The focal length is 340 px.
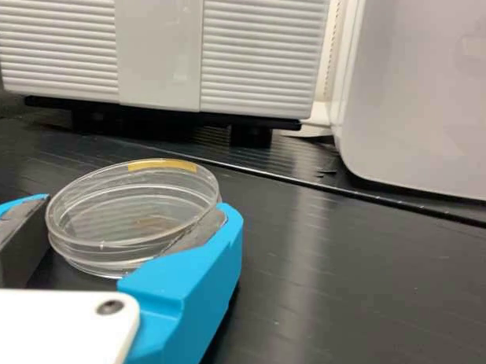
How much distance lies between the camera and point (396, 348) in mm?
111

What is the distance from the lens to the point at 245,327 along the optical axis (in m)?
0.113

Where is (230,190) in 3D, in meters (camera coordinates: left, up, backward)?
(0.007, -0.004, -0.190)

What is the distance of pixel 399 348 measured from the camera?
0.112m

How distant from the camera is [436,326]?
0.120 meters

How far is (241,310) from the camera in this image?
0.119 meters

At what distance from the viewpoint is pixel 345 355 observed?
107 mm

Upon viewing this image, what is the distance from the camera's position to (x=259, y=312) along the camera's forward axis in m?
0.119

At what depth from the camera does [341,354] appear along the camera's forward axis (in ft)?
0.352

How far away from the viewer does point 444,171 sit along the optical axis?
0.197m

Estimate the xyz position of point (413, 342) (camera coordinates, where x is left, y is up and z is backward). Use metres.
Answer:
(-0.056, -0.052, -0.114)

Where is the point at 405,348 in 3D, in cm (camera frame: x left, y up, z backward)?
(-5.2, -5.3, -11.1)
